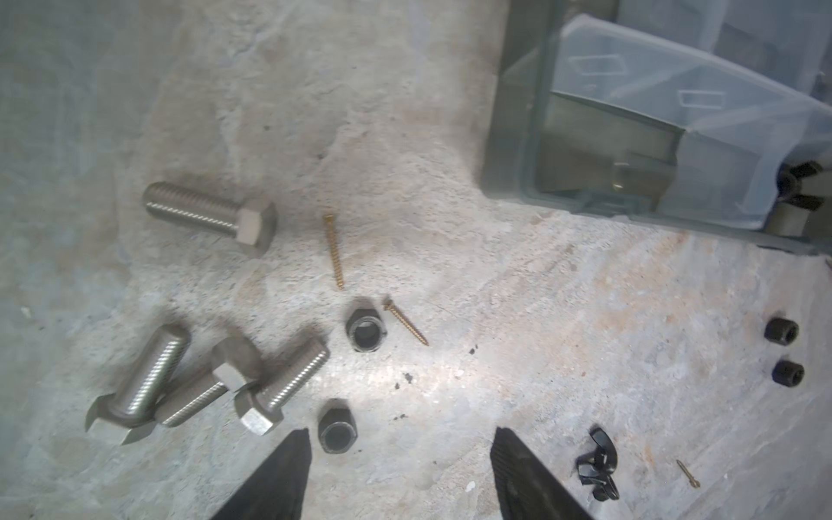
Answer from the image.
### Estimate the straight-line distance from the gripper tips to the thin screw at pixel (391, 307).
83 mm, roughly.

